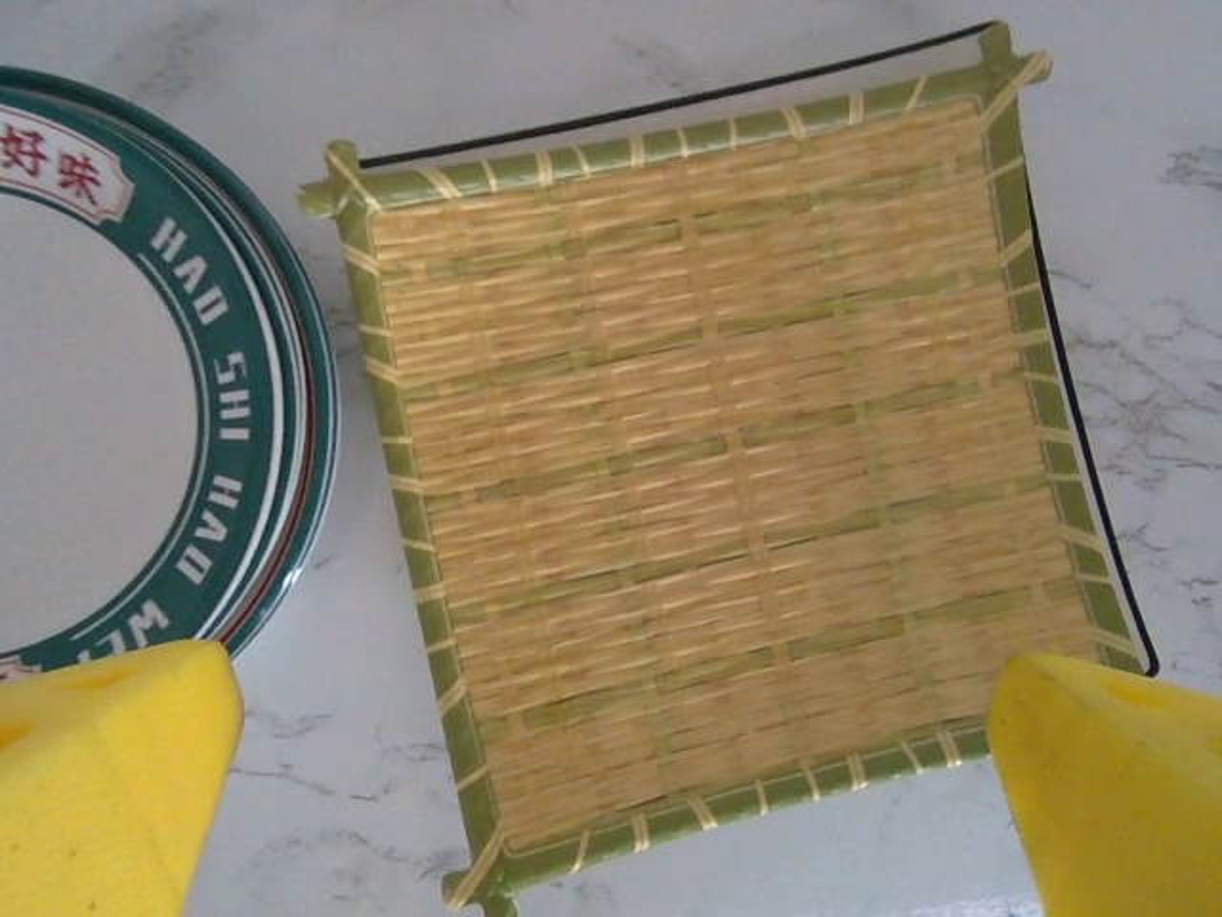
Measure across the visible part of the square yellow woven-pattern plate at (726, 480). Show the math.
Real size: about 22.9 cm
Edge pixels: (670, 104), (797, 801)
Apparent size = sqrt((797 - 670)^2 + (801 - 104)^2) = 708 px
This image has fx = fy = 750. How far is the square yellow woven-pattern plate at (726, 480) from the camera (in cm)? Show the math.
Depth = focal length * real size / apparent size = 750 * 22.9 / 708 = 24.3 cm
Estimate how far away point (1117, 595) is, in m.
0.23
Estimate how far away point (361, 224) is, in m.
0.21
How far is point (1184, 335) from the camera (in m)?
0.27
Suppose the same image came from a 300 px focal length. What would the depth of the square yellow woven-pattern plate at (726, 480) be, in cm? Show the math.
Depth = focal length * real size / apparent size = 300 * 22.9 / 708 = 9.7 cm
